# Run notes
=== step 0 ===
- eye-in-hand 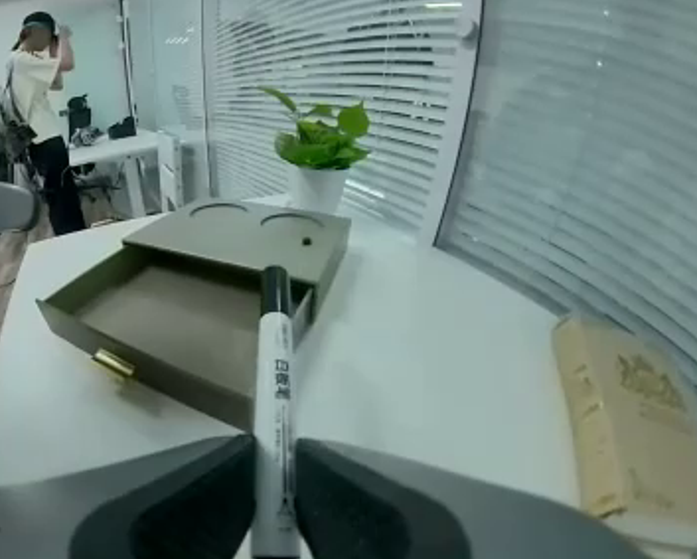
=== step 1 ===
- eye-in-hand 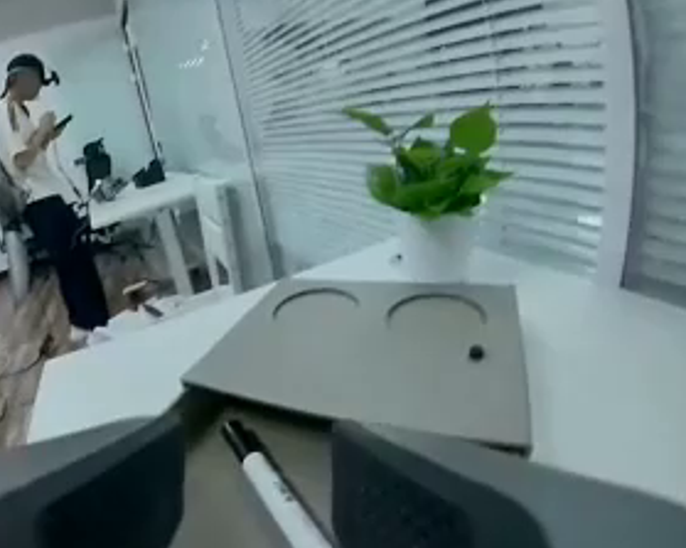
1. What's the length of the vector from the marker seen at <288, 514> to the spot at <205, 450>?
Approximately 95 mm.
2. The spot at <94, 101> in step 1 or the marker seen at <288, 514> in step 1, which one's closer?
The marker seen at <288, 514> in step 1.
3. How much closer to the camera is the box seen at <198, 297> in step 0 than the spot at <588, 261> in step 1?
140 mm.
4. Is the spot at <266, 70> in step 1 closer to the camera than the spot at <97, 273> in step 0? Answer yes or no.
No.
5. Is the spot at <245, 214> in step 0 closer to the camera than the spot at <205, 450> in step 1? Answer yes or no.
No.
